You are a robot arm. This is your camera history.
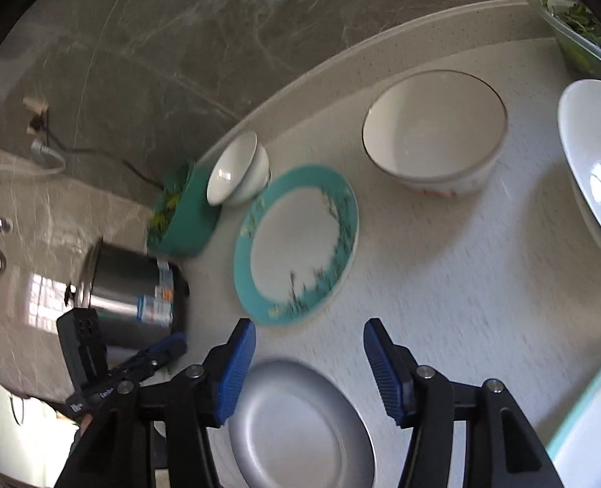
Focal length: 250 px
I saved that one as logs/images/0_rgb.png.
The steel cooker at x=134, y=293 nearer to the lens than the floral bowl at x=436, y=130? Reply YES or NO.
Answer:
NO.
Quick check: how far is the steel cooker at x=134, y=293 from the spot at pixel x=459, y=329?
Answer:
41.5 centimetres.
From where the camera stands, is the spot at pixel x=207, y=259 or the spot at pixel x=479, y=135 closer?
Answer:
The spot at pixel x=479, y=135.
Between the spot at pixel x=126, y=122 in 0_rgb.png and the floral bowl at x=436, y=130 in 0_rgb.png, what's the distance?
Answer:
49.3 centimetres.
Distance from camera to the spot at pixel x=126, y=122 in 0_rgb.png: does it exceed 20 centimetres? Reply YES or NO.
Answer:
YES.
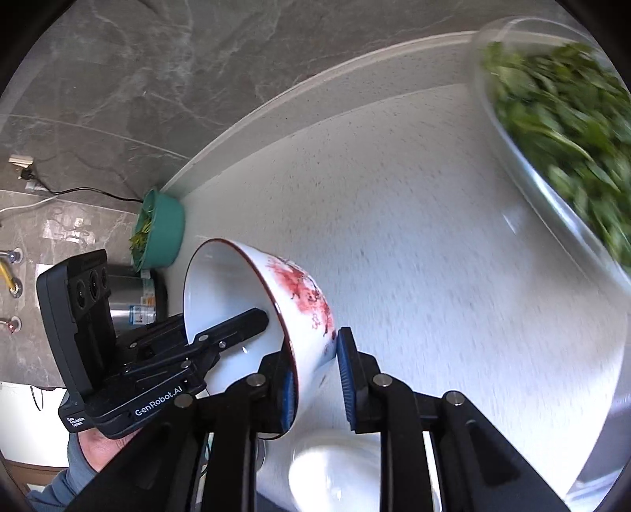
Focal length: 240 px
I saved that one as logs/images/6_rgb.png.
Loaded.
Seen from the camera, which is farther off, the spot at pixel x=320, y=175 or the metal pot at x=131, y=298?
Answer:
The metal pot at x=131, y=298.
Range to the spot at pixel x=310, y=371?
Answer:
9.5 centimetres.
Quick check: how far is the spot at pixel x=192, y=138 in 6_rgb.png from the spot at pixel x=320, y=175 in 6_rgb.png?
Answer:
23.7 centimetres.
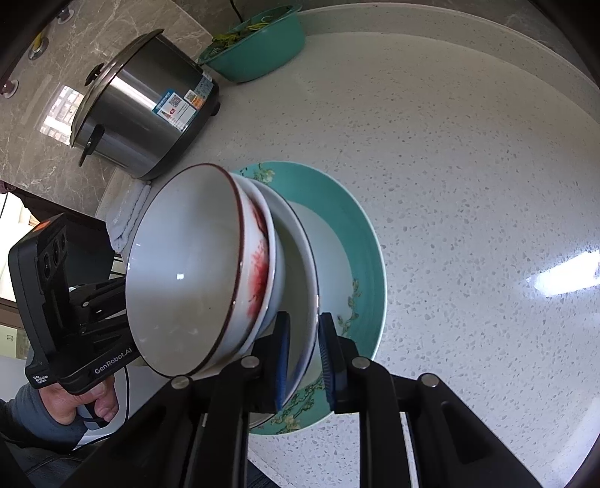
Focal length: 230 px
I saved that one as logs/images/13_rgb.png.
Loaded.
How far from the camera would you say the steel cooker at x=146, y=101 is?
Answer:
19.9 centimetres.
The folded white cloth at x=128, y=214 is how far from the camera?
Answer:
33.2 centimetres.
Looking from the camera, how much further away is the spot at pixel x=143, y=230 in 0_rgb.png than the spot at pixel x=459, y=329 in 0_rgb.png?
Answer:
44.1 centimetres.
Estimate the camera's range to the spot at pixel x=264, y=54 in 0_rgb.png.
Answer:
25.2 centimetres.
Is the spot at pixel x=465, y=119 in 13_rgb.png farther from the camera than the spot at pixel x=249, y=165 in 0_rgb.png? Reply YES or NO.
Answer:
NO.
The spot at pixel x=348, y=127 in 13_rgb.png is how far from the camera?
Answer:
18.5 centimetres.
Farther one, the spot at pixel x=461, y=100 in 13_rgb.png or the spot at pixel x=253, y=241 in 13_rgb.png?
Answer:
The spot at pixel x=461, y=100 in 13_rgb.png.
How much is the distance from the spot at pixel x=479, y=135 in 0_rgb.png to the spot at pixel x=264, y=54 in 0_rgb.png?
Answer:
26.6 centimetres.
